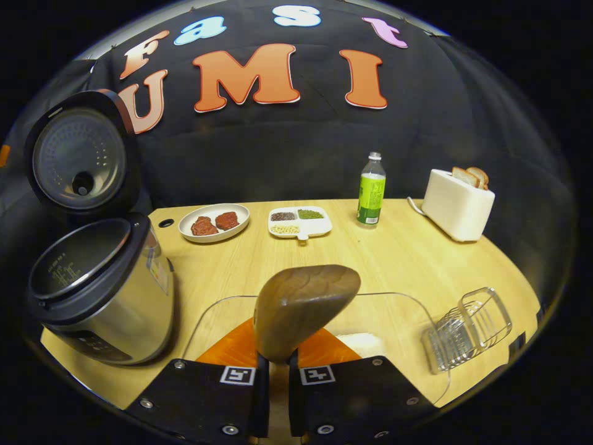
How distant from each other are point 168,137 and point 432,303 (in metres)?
0.94

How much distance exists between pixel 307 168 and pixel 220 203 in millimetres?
370

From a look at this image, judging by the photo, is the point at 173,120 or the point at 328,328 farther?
the point at 173,120

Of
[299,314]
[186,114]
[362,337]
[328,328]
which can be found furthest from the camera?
[186,114]

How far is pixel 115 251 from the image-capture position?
0.492ft

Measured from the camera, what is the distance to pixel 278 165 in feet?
2.20

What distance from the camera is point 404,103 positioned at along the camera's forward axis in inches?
20.80

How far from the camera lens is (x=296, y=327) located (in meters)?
0.07

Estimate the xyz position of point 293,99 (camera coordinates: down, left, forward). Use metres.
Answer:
(-0.460, -0.004, 0.534)

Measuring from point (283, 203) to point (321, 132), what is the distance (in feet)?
1.02

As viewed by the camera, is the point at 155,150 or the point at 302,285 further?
the point at 155,150

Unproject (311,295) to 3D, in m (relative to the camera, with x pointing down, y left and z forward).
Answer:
(0.029, -0.006, 0.066)

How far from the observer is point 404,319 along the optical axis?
0.24 m

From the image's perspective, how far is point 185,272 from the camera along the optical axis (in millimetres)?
354

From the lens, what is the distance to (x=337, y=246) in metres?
0.44

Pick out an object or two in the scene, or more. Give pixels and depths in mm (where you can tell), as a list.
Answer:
- white toaster (456, 204)
- wooden spoon (305, 306): 64 mm
- clear container (410, 309)
- cooker (101, 297)
- wooden table (385, 253): 400 mm
- wire chopstick holder (466, 327)

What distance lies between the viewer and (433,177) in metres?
0.49

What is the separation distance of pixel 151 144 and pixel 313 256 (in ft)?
2.51
